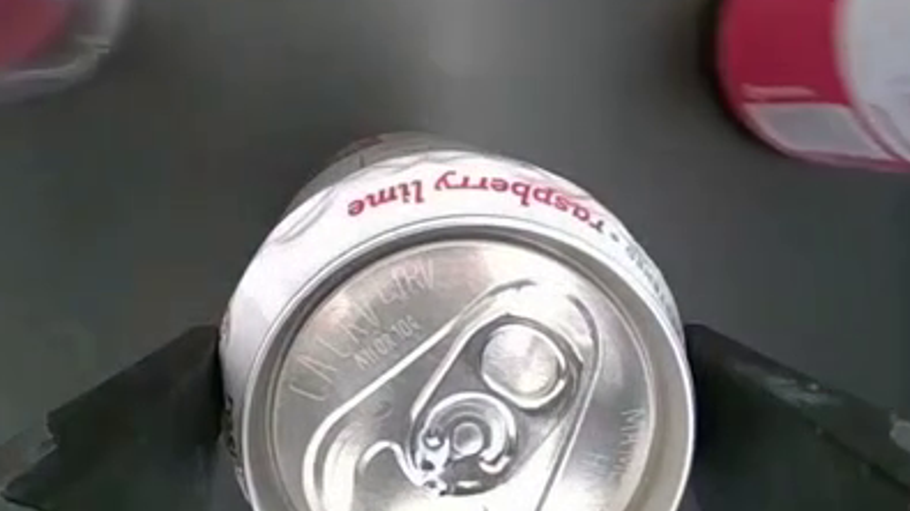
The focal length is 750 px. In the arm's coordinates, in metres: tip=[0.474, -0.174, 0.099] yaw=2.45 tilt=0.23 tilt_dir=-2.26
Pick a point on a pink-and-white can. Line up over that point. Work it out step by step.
Pink-and-white can: pixel (457, 378)
Going straight down, the gripper lands at: (434, 362)
Error right in the picture ≈ 0.001 m
Error up in the picture ≈ 0.005 m, ignoring height (the point only appears below the landing spot because of the viewpoint)
Picture right, in the arm's axes = (cos(yaw), sin(yaw)) = (cos(2.45), sin(2.45)) = (-0.770, 0.638)
Picture up, in the arm's axes = (-sin(yaw), cos(yaw)) = (-0.638, -0.770)
Move = error right · picture right + error up · picture up = 0.001 · (-0.770, 0.638) + 0.005 · (-0.638, -0.770) = (-0.004, -0.003) m
Target = tip + move = (0.474, -0.174) + (-0.004, -0.003) = (0.470, -0.177) m
Distance to move = √((-0.004)² + (-0.003)²) = 0.005 m
Already lined up (within 0.02 m)? 0.005 < 0.02, so yes
